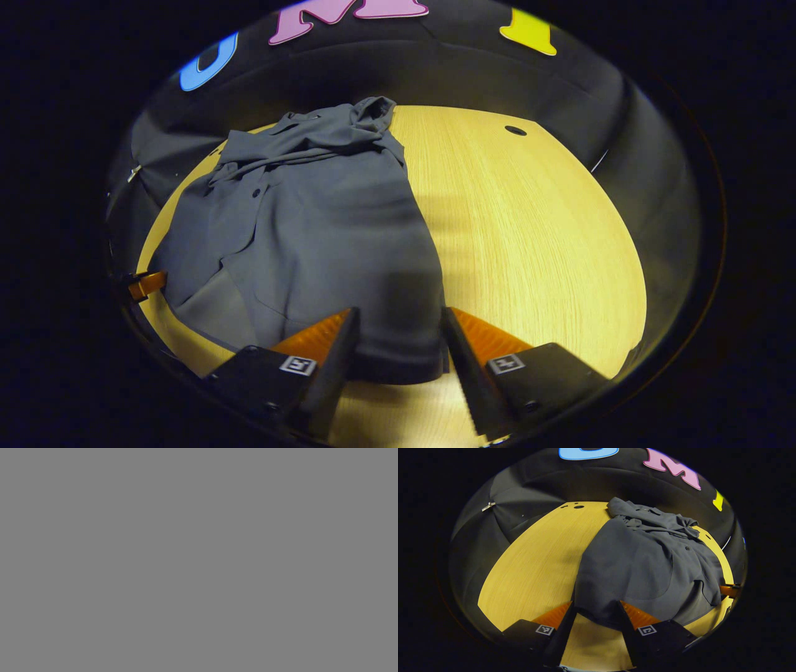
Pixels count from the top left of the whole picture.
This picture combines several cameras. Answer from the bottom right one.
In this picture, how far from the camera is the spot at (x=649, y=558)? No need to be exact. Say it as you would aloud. seven inches
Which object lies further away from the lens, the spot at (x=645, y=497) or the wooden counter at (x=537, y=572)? the spot at (x=645, y=497)
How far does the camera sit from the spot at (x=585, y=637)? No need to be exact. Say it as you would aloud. four inches
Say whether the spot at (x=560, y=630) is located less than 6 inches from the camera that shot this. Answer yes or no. yes
